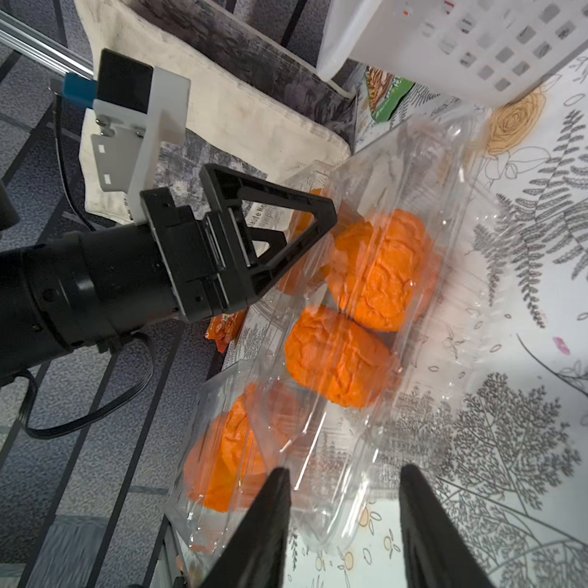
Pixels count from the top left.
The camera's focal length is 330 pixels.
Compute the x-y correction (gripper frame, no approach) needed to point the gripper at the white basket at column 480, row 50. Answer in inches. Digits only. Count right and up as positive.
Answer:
[2.7, 4.6]
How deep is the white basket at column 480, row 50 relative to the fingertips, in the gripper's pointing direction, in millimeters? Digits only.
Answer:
136
